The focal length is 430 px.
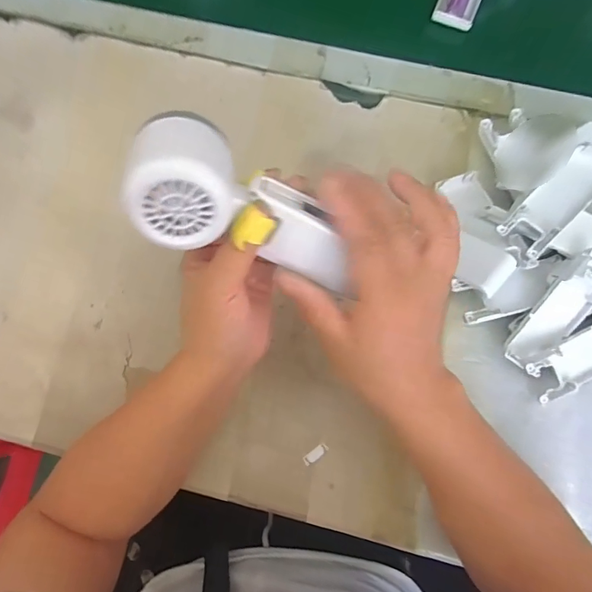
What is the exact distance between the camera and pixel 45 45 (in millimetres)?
429

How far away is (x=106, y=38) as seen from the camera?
43.8 centimetres

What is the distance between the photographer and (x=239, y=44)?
1.495 feet

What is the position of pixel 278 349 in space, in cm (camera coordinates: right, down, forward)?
(-1.8, 4.8, 37.2)

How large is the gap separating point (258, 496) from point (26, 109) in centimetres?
42.6

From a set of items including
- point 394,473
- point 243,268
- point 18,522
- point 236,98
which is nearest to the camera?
point 243,268

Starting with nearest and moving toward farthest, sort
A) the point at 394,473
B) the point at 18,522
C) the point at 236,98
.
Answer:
the point at 18,522 → the point at 394,473 → the point at 236,98

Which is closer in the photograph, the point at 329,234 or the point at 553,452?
the point at 329,234

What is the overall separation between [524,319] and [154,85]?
1.311 ft

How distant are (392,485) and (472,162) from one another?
0.990ft

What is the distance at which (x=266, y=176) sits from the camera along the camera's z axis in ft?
0.838

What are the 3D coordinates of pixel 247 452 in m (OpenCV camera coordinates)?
(-0.043, 0.134, 0.358)

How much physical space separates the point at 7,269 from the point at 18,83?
19.1 centimetres

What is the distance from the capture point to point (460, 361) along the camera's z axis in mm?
395

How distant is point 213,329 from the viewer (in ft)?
0.871

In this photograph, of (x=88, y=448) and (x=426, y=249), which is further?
(x=88, y=448)

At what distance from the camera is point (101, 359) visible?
1.195 ft

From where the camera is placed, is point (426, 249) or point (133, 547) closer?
point (426, 249)

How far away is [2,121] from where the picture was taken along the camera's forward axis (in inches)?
16.14

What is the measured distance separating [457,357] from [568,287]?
0.333ft

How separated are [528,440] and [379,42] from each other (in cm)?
60.1

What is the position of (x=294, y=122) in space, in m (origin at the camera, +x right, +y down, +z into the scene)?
(-0.005, -0.165, 0.431)

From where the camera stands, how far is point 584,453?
0.374m
